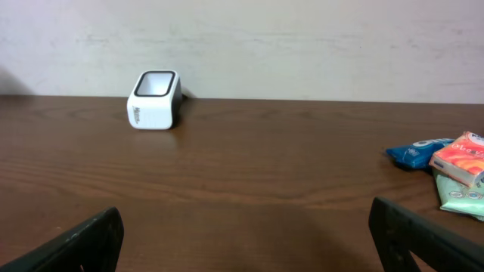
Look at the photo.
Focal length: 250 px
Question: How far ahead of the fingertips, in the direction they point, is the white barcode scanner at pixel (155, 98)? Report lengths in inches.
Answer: 14.7 in

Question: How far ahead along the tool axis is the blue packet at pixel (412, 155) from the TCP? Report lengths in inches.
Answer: 9.6 in

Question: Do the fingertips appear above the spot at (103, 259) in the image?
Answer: Yes

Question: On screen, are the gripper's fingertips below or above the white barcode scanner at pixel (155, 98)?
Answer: Below

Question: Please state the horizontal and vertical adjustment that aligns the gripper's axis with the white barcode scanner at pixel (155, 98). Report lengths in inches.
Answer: Left: 6.3 in and down: 2.3 in

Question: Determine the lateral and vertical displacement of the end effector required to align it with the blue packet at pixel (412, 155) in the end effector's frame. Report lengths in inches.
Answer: Right: 9.9 in and down: 4.1 in

